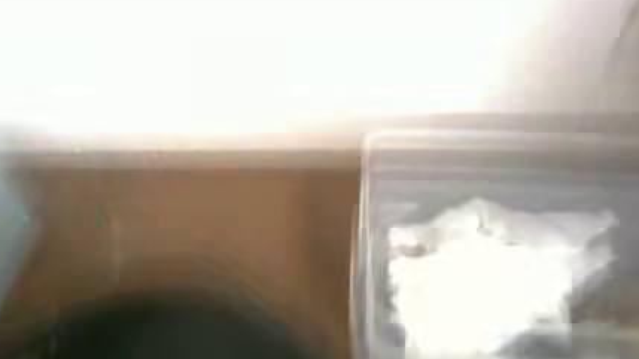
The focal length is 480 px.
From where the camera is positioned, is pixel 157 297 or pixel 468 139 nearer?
pixel 157 297

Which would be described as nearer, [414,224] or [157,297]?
[157,297]

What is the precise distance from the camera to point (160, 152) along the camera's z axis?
0.604m

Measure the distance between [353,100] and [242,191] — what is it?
0.171m

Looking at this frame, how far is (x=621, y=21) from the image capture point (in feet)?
1.725

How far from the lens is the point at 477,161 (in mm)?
585

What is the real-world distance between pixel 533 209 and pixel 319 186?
23.1 cm

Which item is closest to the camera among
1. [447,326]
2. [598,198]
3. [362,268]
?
[447,326]

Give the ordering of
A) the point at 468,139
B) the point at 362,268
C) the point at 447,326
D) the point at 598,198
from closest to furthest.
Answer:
1. the point at 447,326
2. the point at 362,268
3. the point at 598,198
4. the point at 468,139

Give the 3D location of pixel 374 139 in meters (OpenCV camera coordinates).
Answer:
(0.068, -0.050, 0.620)

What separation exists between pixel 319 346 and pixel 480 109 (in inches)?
13.73

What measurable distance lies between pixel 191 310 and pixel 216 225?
0.357 feet

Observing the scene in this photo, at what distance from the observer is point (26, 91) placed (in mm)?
557

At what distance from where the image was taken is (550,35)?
535 millimetres

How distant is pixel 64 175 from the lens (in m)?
0.570

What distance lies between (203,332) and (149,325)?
52 millimetres

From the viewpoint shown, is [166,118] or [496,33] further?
[166,118]

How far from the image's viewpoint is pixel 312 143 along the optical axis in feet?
2.034

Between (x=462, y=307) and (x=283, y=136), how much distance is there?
30.2cm

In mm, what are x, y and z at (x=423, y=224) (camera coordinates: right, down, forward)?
(108, 48, 515)

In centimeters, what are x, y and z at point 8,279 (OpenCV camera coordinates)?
(-31.7, 10.1, 46.1)

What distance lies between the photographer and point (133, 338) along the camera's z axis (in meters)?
0.419

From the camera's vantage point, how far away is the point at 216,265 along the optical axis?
0.482m
